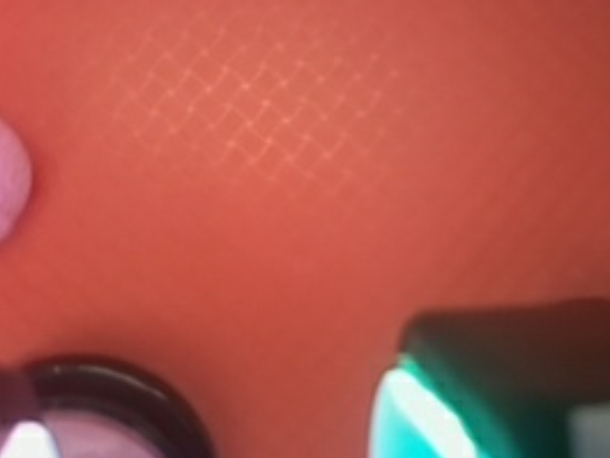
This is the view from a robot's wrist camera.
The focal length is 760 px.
how far away is the point at (378, 35) from the camera in this shot
Reply in plain English. Answer: Roughly 23.4 centimeters from the viewpoint.
What distance is the point at (281, 436) from the camera at? Reply in plain English. Answer: Around 24.2 centimeters.
If I'm looking through this camera, how far away is the point at (516, 24)? Reply in plain English. Answer: The camera is 23.9 centimeters from the point at (516, 24).
Tell me how far into the scene the point at (394, 279) sits, measured from the camera. Reply in plain English. Answer: The point at (394, 279) sits about 24.2 centimeters away.
Compute the depth of the point at (72, 410) in camera coordinates. Reply in plain English. Answer: It's roughly 20.7 centimeters from the lens.
Is the point at (470, 17) less than 15 centimeters from the camera? Answer: No.
What depth does the camera see the point at (199, 208) at? Reply in plain English. Answer: 23.2 centimeters or so.
